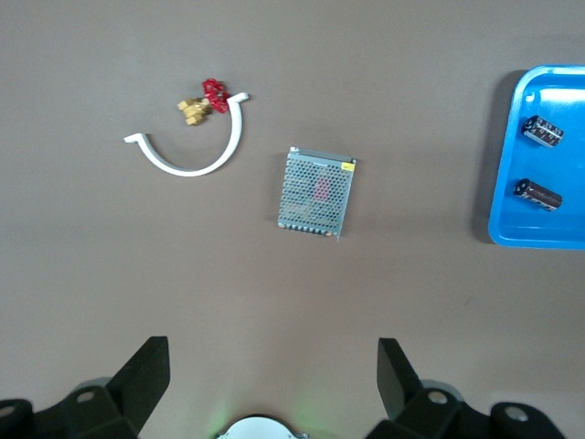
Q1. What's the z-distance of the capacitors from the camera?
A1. about 19.8 inches

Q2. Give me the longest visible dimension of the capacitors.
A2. about 2.1 inches

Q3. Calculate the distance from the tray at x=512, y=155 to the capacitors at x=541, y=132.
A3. about 2.0 inches

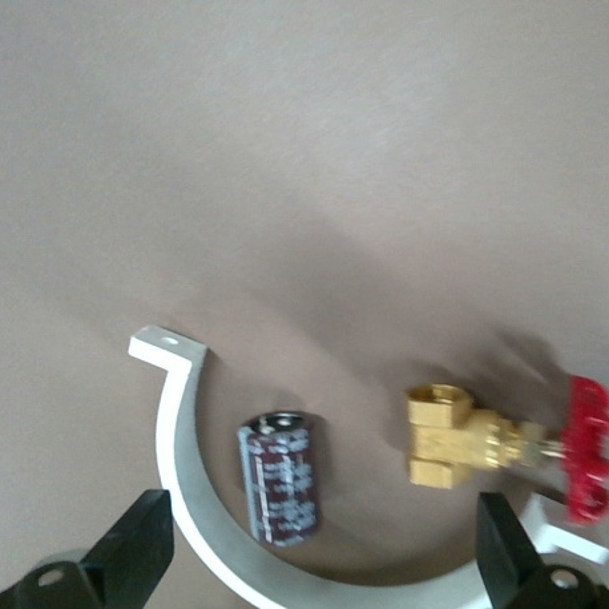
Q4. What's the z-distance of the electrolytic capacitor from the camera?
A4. about 7.9 inches

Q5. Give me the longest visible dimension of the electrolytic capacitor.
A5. about 2.1 inches

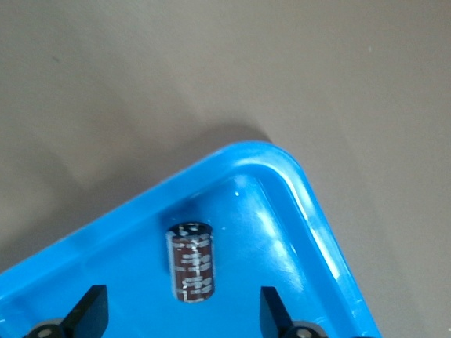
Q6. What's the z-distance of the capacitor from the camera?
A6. about 7.4 inches

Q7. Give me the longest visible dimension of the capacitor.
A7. about 2.0 inches

